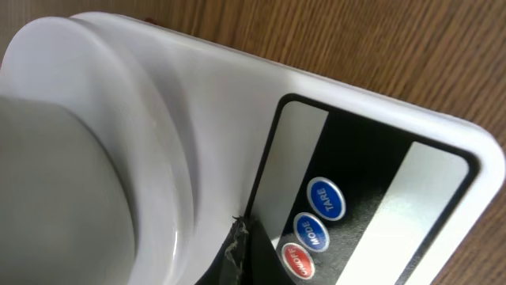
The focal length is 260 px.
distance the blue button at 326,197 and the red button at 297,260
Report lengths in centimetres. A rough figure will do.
Straight-line distance, the blue button at 326,197 to the red button at 297,260: 3 centimetres.
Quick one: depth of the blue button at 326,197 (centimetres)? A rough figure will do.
The z-distance from the camera to the blue button at 326,197 is 8 centimetres.
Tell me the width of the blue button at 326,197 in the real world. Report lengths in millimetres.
A gripper closing on the blue button at 326,197 needs an opening of about 11 millimetres.
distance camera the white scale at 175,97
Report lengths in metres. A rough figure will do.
Along the camera's viewing axis, the white scale at 175,97 is 0.10 metres out.
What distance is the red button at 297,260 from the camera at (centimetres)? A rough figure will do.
The z-distance from the camera to the red button at 297,260 is 9 centimetres.
